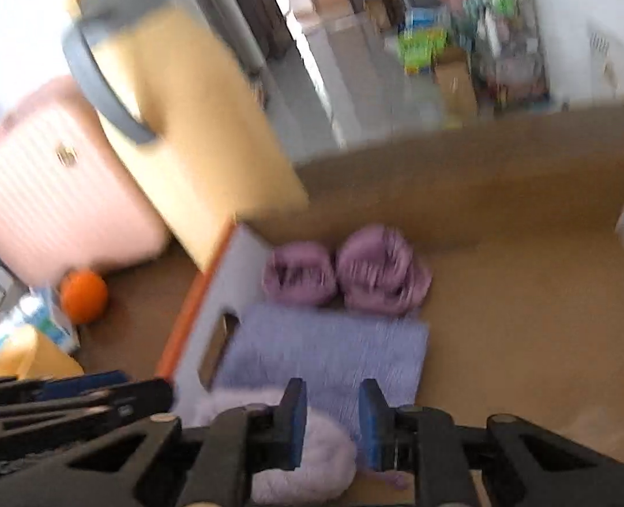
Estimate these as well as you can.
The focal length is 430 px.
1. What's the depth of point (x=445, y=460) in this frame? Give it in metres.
~0.069 m
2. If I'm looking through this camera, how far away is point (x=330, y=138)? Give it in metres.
~2.293 m
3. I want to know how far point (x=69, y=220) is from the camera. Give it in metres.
~0.448 m
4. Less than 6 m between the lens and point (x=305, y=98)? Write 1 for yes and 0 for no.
1
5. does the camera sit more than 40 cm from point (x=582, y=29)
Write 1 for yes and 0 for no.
1
